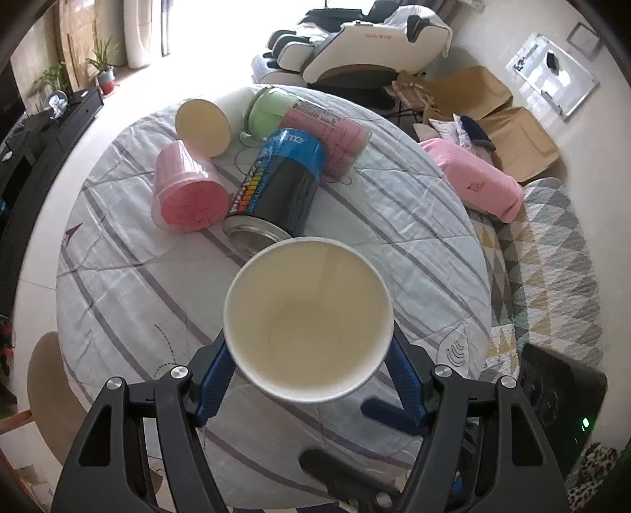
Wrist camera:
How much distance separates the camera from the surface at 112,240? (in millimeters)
The depth is 175 millimeters.
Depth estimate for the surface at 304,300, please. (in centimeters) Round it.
Somewhere near 11 centimeters.
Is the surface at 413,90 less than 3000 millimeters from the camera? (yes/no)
yes
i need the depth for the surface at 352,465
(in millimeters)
Close to 156 millimeters.
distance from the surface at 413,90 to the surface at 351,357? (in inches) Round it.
Best guess: 73 inches.
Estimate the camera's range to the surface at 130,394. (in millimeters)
The surface at 130,394 sits about 60 millimeters away.
